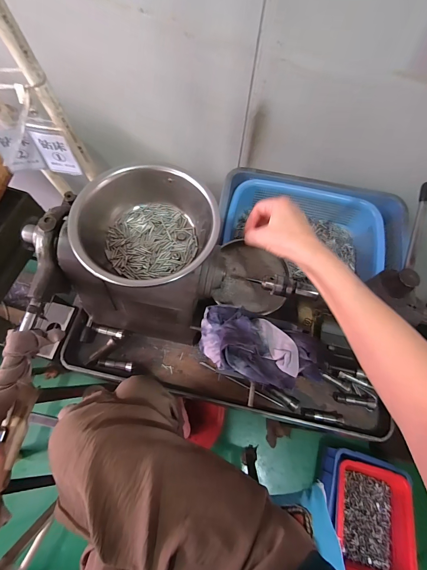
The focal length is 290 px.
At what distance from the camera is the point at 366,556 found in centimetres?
94.5

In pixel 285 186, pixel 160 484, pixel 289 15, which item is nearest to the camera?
pixel 160 484

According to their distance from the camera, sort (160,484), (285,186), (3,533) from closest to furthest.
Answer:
1. (160,484)
2. (285,186)
3. (3,533)

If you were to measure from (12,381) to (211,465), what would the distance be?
0.31 meters

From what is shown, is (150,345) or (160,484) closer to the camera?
(160,484)

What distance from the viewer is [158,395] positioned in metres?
0.50

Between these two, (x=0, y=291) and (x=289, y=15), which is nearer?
(x=289, y=15)

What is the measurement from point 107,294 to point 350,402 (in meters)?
0.53

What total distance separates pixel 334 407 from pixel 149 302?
446mm

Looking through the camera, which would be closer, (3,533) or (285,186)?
(285,186)

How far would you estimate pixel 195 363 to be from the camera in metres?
0.62

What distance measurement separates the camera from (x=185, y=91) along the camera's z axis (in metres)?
0.67

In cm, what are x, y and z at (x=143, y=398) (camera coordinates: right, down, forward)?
(-11.9, 19.3, 48.5)

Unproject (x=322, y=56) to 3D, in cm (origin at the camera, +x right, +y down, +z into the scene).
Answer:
(25.5, -53.3, 66.9)

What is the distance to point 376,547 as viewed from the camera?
0.95m

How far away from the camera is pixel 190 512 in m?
0.35

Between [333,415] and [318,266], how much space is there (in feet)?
1.33

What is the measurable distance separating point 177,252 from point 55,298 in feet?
1.29

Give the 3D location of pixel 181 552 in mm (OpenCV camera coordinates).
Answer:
(-37, 307, 329)

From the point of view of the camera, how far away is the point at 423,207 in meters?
0.46

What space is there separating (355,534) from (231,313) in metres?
1.06

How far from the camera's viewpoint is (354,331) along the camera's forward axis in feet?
0.99

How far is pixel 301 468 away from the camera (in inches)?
44.35
